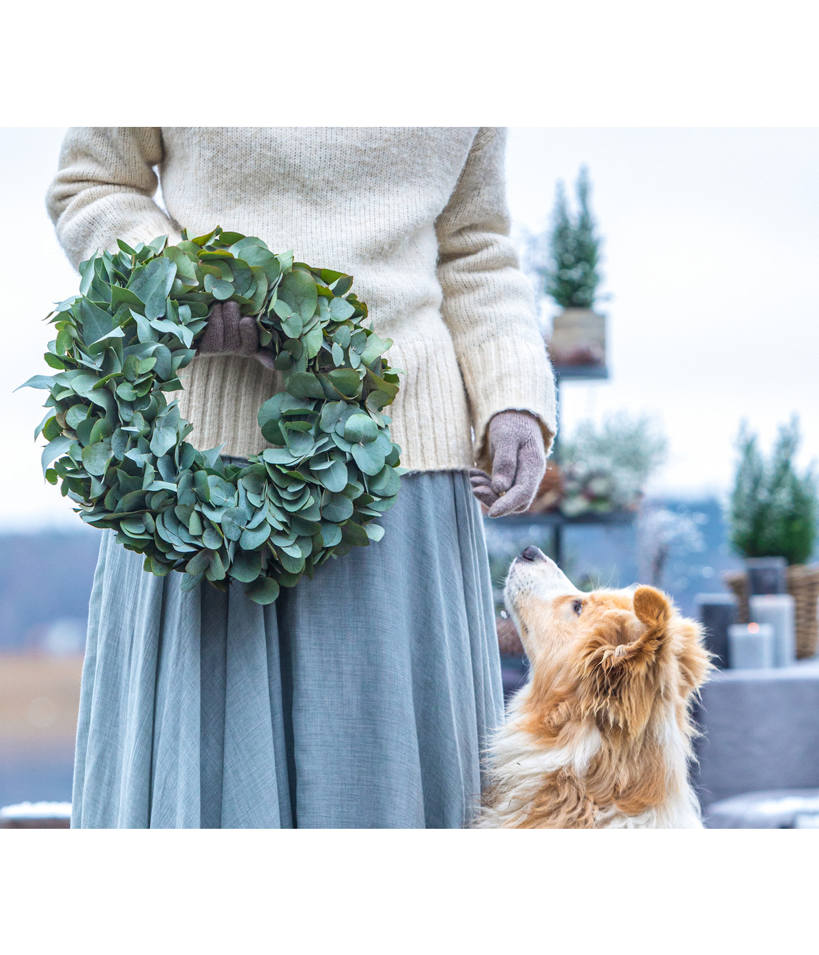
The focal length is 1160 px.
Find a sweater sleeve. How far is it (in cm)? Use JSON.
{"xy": [491, 299], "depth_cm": 133.0}
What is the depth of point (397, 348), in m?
1.242
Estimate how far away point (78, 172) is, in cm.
124.1
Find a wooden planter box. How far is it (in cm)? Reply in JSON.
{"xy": [578, 339], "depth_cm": 264.2}
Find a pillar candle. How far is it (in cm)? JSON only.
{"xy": [778, 623], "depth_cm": 266.4}
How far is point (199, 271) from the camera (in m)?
1.136
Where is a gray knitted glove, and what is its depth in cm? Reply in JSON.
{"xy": [511, 464], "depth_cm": 125.7}
